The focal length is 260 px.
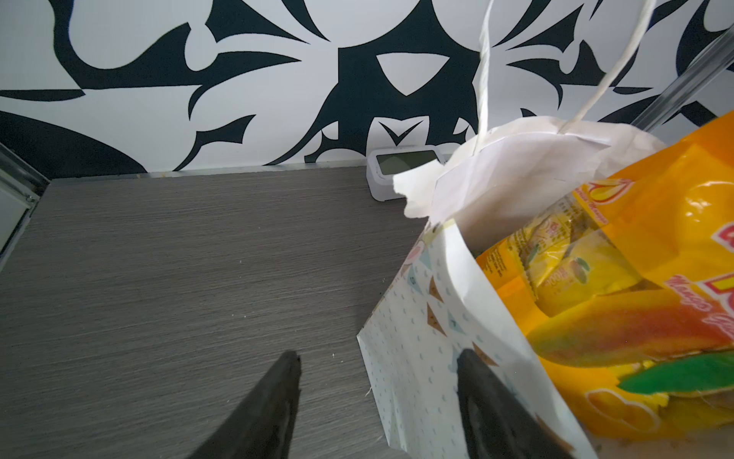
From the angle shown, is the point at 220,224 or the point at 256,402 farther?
the point at 220,224

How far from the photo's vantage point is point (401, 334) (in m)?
0.18

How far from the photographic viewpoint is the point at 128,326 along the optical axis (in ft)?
0.99

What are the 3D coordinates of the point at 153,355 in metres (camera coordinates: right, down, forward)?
(-0.252, 0.144, 0.290)

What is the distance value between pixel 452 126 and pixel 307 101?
0.28 metres

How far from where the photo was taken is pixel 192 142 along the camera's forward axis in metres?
0.42

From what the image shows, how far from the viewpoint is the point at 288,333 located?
0.32m

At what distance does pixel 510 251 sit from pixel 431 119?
37.2 centimetres

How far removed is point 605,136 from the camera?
174mm

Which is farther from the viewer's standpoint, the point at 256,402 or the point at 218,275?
the point at 218,275

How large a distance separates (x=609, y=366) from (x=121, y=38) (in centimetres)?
51.6

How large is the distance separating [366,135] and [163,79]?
303 millimetres

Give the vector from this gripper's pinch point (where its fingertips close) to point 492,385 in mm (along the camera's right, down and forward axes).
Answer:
(35, -6, -20)

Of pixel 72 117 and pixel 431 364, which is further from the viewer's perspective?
pixel 72 117

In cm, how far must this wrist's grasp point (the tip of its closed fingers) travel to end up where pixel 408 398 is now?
13.0

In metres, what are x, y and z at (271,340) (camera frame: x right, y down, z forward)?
(-0.127, 0.138, 0.312)

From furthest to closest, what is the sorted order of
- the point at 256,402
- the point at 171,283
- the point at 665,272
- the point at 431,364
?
the point at 171,283 → the point at 431,364 → the point at 665,272 → the point at 256,402

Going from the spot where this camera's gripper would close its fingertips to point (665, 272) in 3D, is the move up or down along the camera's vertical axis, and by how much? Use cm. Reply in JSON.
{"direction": "up", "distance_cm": 2.9}

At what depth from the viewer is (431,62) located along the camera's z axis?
402 mm

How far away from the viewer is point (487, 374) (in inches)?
3.12

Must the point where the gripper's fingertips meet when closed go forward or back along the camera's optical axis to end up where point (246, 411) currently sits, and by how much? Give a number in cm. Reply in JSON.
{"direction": "back", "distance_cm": 2.8}

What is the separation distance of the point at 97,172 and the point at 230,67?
0.30 m

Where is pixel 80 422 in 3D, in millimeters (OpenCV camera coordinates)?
(-292, 188, 254)

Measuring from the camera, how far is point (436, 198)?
145 millimetres

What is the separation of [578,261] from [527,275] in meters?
0.03

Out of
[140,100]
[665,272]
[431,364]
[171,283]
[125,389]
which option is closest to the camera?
[665,272]

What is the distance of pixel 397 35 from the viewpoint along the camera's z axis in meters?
0.36
